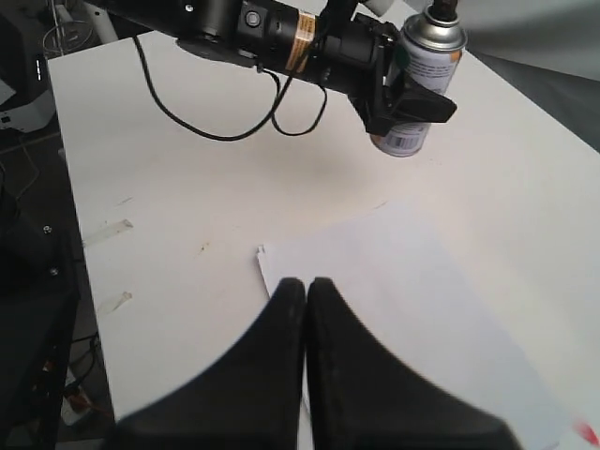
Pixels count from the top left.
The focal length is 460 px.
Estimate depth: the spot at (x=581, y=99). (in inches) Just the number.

38.8

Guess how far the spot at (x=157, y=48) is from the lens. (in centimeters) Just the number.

93.6

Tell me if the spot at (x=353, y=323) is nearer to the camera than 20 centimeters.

Yes.

